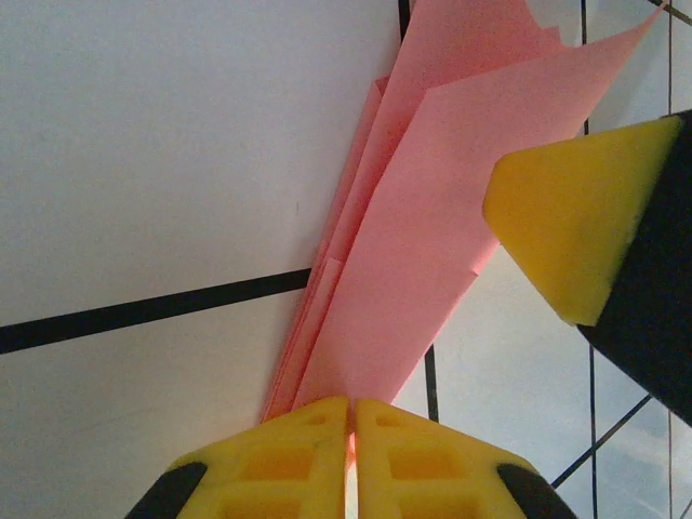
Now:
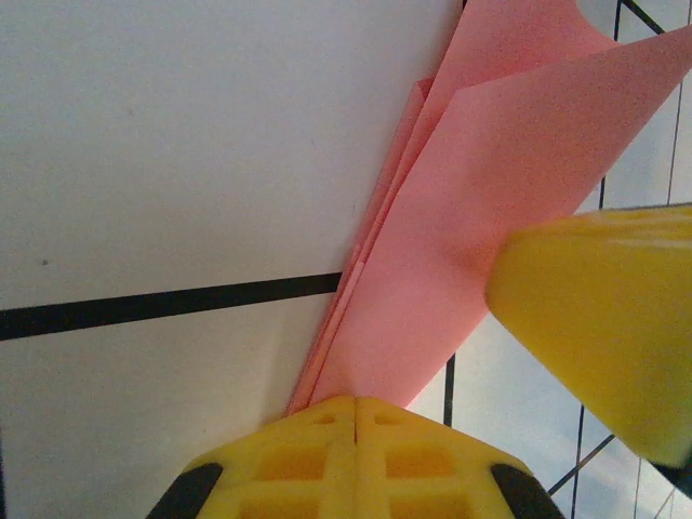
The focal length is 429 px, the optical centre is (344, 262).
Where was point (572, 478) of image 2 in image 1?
[589, 459]
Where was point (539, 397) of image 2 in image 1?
[537, 380]
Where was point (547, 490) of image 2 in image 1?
[559, 474]
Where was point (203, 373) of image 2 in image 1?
[170, 378]
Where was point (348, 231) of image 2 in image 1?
[305, 231]
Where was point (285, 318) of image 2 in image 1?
[249, 319]
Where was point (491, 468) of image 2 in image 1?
on the gripper
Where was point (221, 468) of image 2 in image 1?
on the gripper
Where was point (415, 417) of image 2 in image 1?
on the gripper
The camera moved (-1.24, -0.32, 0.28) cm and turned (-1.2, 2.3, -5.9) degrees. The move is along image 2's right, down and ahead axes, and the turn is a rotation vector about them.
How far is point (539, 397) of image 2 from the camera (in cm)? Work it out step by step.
Same point in image 1: (537, 380)
Lens distortion: small
Without the rotation = (537, 380) rotated by (1.2, -2.3, 5.9) degrees = (503, 386)
Shift in x = 503 - 539 = -36 px
Pixels from centre = 503 - 344 = 159 px
Depth = (focal length × move right - pixels from centre × move ahead) / shift = (429 × (-1.24) - 159 × 0.28) / (-36) = (-531.96 - 44.52) / (-36) = -576.48 / (-36) = 16.0 cm
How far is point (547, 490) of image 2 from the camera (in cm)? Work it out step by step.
Same point in image 1: (559, 474)
Lens distortion: small
Without the rotation = (559, 474) rotated by (1.2, -2.3, 5.9) degrees = (514, 479)
Shift in x = 514 - 547 = -33 px
Pixels from centre = 514 - 344 = 170 px
Depth = (focal length × move right - pixels from centre × move ahead) / shift = (429 × (-1.24) - 170 × 0.28) / (-33) = (-531.96 - 47.6) / (-33) = -579.56 / (-33) = 17.6 cm
